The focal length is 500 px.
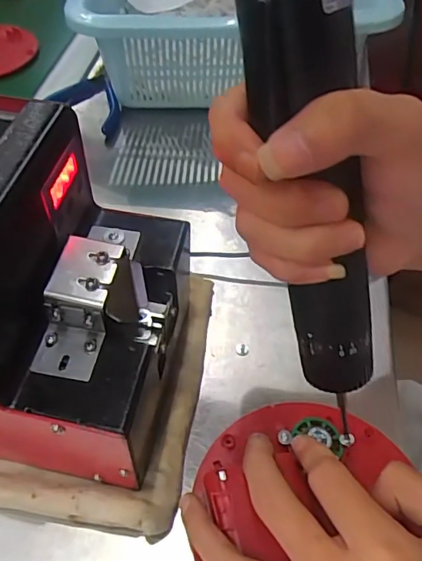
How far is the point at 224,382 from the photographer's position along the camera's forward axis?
1.135 feet

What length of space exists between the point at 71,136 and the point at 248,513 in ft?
0.66

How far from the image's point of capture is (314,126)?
6.52 inches

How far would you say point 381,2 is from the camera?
15.95 inches

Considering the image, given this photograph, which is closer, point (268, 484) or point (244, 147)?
point (244, 147)

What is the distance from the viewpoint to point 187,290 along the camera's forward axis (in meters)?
0.34

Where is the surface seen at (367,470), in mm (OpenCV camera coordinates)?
(84, 103, 279)

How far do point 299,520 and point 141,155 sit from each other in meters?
0.39

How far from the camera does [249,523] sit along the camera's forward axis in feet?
0.79

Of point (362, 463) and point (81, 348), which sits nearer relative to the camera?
point (81, 348)

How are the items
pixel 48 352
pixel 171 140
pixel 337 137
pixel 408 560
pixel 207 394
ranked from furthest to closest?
pixel 171 140 > pixel 207 394 > pixel 48 352 > pixel 408 560 > pixel 337 137

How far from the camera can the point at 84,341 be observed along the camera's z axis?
22.6 cm

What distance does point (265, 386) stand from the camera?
13.64 inches

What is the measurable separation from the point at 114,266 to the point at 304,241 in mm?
88

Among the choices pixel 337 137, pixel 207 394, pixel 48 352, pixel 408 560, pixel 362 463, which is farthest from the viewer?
pixel 207 394

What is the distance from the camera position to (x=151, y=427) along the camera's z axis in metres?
0.28

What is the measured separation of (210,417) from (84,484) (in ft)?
0.36

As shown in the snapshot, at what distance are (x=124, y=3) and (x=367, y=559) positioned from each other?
0.58m

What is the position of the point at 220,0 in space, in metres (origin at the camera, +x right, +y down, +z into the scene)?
(0.010, -0.323, 0.563)

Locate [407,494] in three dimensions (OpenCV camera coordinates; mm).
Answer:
(88, 96, 233)

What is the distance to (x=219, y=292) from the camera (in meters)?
0.36

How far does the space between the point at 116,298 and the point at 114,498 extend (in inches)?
4.14

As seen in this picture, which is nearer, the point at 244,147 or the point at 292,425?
the point at 244,147
